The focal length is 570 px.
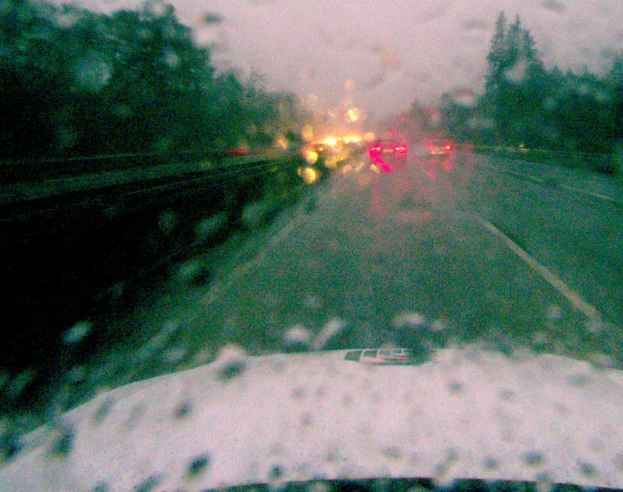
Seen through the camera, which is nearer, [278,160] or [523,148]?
[278,160]

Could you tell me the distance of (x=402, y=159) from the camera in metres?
26.5

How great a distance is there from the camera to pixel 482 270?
21.1 ft

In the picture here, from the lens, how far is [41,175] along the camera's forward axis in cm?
662

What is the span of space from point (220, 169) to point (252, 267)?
7812 mm

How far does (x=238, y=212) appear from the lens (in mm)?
10760

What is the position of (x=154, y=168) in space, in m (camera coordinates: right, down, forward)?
(-2.78, -1.40, 10.46)

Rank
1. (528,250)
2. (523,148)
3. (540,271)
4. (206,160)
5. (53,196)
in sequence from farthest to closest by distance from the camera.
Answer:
(523,148) > (206,160) > (53,196) > (528,250) > (540,271)

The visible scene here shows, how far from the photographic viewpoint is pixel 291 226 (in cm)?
1041

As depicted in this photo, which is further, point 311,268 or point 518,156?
point 518,156

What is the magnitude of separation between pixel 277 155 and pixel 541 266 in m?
15.2

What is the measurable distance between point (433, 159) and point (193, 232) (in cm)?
3412

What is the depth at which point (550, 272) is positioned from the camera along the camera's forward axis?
6.19m

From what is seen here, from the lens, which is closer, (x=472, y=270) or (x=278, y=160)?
(x=472, y=270)

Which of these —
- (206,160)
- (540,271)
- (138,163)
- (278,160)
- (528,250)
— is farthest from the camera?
(278,160)

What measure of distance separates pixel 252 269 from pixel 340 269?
1.11 meters

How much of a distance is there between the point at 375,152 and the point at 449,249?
19.4 metres

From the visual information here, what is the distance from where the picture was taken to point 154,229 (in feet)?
29.2

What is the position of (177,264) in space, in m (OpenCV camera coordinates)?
(-1.64, 0.20, 7.46)

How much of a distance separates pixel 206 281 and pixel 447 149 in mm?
36096

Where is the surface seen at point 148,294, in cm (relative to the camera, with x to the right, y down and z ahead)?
(-161, 44, 615)

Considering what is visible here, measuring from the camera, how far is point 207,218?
32.7 feet

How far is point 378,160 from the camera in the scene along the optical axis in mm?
26688
